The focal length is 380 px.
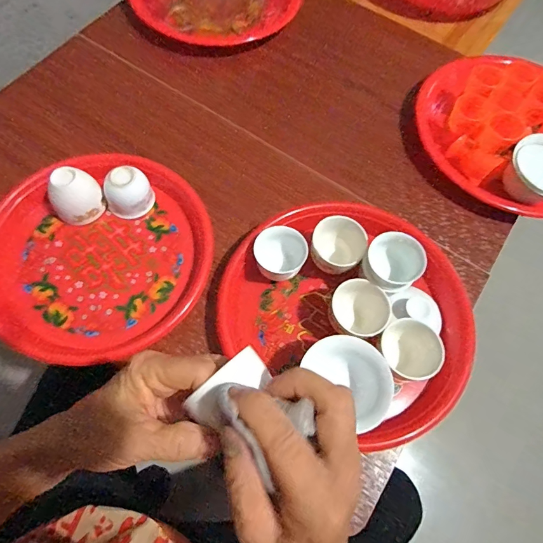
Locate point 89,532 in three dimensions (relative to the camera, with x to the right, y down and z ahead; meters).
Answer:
(-0.178, 0.256, 0.365)

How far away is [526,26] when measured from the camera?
5.936 feet

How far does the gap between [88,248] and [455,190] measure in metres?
0.438

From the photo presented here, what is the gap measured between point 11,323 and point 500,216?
0.551m

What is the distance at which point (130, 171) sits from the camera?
1.374 ft

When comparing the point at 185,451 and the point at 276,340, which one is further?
the point at 276,340

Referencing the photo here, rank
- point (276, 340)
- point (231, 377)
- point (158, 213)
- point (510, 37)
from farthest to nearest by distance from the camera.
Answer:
1. point (510, 37)
2. point (158, 213)
3. point (276, 340)
4. point (231, 377)

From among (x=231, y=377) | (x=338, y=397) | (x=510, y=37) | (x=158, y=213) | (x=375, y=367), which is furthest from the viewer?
(x=510, y=37)

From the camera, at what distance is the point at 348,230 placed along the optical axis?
0.433m

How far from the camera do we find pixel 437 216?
47.5cm

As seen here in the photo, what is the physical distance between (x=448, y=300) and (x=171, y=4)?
0.570 m

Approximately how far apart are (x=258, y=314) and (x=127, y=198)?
0.190 m

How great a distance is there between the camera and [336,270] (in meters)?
0.396

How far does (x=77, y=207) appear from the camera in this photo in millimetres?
407

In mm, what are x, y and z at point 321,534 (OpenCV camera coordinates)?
(23, 124, 181)

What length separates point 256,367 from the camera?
0.788 ft

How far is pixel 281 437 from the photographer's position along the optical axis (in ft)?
0.618

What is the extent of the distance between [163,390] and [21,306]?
0.248 m

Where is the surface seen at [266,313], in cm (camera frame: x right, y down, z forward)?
(-0.6, 4.5, 40.8)

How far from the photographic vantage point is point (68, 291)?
401mm

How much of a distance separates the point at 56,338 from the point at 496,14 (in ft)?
2.791

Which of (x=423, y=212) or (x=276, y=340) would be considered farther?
(x=423, y=212)

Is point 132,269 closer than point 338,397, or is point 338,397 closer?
point 338,397
